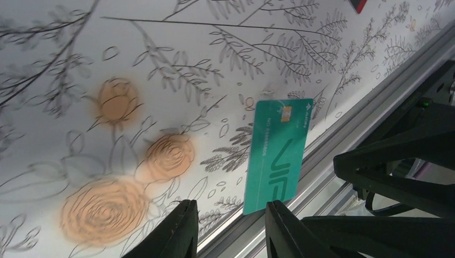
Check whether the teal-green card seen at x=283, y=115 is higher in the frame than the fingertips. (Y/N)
Y
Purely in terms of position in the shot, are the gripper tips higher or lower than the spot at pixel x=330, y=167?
lower
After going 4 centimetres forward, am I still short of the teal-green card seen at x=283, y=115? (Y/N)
Y
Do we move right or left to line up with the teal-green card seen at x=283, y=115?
right
